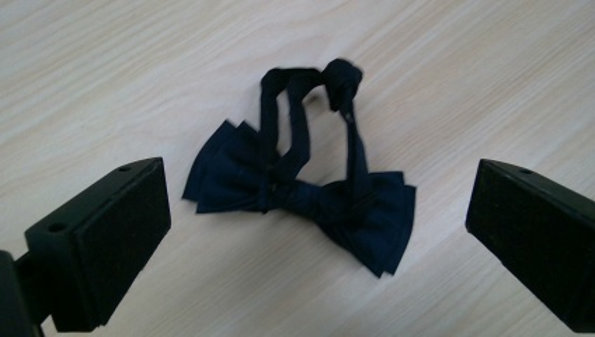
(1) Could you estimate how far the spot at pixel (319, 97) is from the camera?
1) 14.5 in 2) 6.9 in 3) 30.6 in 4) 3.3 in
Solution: 2
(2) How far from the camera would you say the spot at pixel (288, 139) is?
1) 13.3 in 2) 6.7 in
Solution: 2
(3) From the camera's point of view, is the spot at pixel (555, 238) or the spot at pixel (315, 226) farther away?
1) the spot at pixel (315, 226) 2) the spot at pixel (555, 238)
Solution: 1
